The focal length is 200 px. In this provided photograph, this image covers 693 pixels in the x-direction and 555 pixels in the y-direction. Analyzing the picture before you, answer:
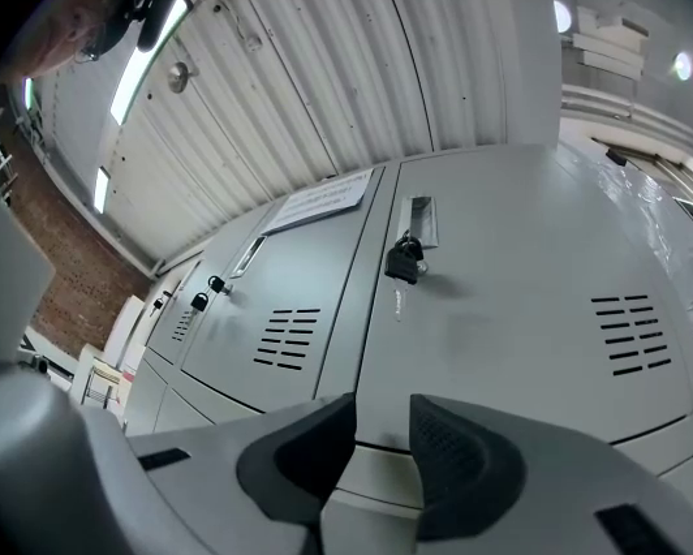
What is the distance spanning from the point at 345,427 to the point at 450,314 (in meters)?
0.101

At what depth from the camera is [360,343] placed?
0.144m

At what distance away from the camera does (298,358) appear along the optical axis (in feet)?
0.527

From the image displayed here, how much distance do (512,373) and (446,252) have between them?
0.376ft

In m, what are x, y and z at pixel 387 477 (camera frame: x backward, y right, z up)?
(-0.078, 0.019, -0.114)

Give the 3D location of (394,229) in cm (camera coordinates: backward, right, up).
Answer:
(-21.6, 5.3, 5.4)

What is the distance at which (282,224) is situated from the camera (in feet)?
1.173

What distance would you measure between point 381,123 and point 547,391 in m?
1.537

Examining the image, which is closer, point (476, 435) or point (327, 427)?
point (476, 435)

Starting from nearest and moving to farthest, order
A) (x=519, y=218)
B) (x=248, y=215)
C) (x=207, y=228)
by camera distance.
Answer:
(x=519, y=218), (x=248, y=215), (x=207, y=228)

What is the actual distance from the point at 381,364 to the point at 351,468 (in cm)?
7.2

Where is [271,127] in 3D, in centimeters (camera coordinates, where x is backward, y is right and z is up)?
(-131.2, -59.6, 114.2)

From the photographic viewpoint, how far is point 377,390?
0.116 meters

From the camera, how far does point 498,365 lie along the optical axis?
3.53 inches

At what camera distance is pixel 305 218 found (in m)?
0.321

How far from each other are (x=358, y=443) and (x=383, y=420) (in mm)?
23

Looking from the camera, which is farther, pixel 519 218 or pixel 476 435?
pixel 519 218

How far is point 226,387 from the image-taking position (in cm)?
17.8

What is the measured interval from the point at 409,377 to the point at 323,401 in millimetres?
57

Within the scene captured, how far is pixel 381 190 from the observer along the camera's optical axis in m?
0.294

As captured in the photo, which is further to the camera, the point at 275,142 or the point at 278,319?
the point at 275,142

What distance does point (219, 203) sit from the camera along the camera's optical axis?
2.041 meters

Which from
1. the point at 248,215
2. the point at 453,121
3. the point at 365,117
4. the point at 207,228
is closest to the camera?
the point at 248,215
